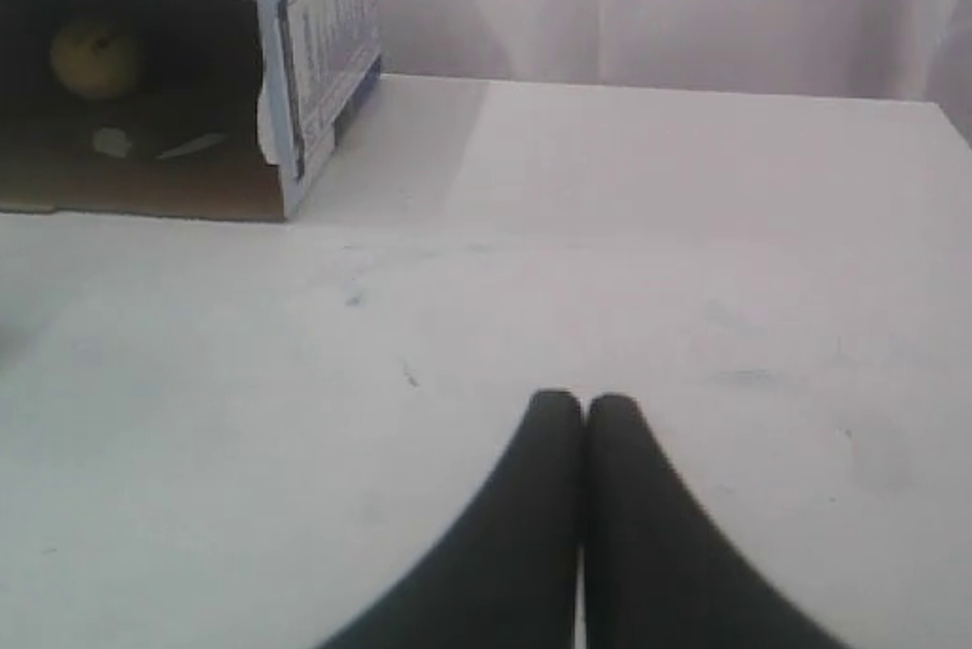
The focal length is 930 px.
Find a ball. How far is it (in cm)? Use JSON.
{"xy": [93, 57], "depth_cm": 65.2}
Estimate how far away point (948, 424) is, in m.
0.413
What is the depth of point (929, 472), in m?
0.387
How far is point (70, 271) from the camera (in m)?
0.485
